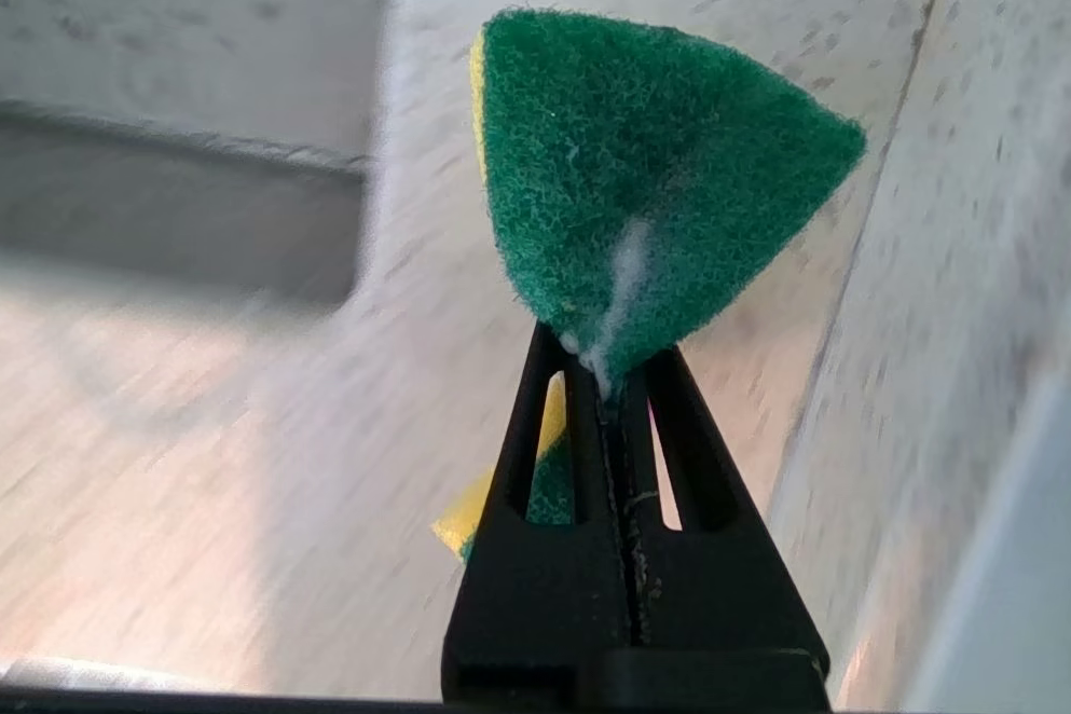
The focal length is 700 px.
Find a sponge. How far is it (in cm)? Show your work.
Pixel: (662, 159)
Edges: (491, 20), (751, 280)
Span in pixels = √((751 - 491)² + (280 - 20)²) = 368 px
Physical span ≈ 5.3 cm
Distance = focal length · physical span / span in pixels = 700 · 5.3 / 368 = 10.1 cm
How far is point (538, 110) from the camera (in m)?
0.099
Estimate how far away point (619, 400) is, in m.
0.102
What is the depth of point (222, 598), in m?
0.173
